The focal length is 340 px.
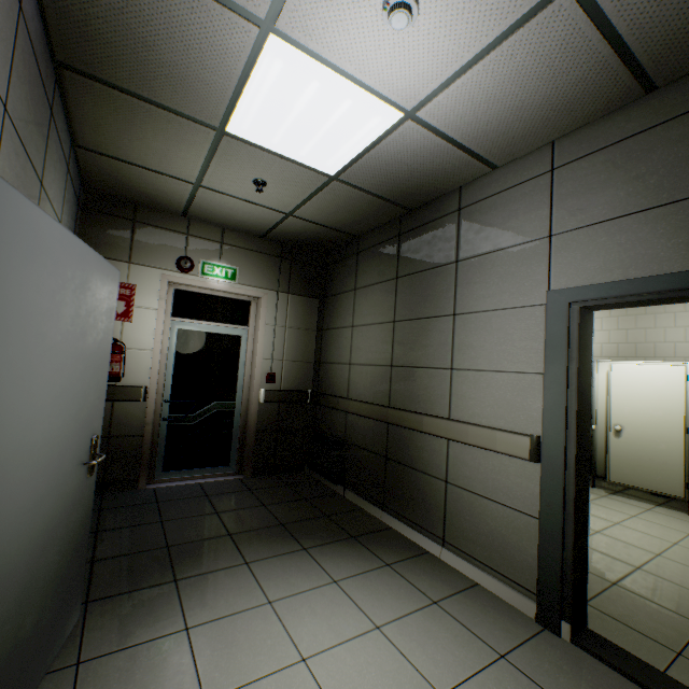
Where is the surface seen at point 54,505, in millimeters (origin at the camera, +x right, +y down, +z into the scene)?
(-1300, 721, 1544)

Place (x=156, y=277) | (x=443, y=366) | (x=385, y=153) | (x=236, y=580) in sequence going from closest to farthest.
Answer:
1. (x=236, y=580)
2. (x=385, y=153)
3. (x=443, y=366)
4. (x=156, y=277)

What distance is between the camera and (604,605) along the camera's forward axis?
2467 millimetres

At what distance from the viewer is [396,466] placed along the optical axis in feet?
11.6

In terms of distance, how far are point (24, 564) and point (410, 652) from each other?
1927 mm

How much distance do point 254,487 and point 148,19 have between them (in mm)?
4287

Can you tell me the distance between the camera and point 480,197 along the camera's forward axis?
117 inches

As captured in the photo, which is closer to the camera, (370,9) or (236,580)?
(370,9)

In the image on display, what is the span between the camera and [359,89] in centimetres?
215

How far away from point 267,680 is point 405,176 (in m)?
3.55

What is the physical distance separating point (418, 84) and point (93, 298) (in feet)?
7.22

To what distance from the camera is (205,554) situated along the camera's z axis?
108 inches

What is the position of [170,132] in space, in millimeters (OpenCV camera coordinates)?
(-1358, -1653, 2691)

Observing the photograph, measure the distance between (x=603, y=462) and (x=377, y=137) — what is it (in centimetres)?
564

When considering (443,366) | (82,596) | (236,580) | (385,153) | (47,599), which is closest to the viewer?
(47,599)

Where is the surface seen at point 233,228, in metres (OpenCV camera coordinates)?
(-1.47, -1.53, 4.56)

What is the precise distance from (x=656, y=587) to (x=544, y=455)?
1708 mm

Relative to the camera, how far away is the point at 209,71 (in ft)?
6.86

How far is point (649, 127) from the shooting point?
2.02 meters

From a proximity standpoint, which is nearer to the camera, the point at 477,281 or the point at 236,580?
the point at 236,580

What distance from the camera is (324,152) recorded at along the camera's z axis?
2.80 m

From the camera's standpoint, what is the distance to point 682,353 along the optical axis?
5492 mm

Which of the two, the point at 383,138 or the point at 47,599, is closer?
the point at 47,599
